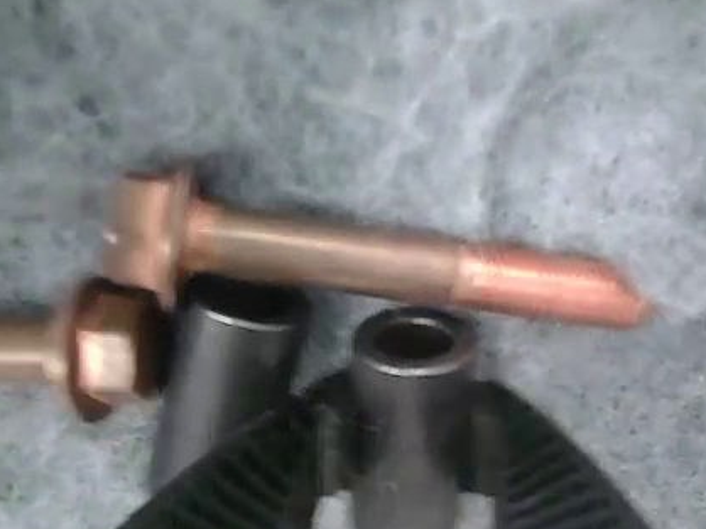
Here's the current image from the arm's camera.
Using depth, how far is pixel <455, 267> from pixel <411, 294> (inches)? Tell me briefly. The distance of pixel <455, 267> from pixel <411, 294> is about 0.3 inches.
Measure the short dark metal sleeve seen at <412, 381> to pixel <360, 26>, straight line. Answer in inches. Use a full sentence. Pixel <360, 26> lies at a distance from the short dark metal sleeve seen at <412, 381> of about 1.9 inches.
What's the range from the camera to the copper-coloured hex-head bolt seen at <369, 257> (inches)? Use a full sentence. Relative to the camera, the copper-coloured hex-head bolt seen at <369, 257> sits at a depth of 4.2 inches.
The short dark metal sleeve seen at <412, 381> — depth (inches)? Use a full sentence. From where the picture was taken, the short dark metal sleeve seen at <412, 381> is about 4.1 inches away.
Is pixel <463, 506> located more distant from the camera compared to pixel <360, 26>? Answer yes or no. Yes
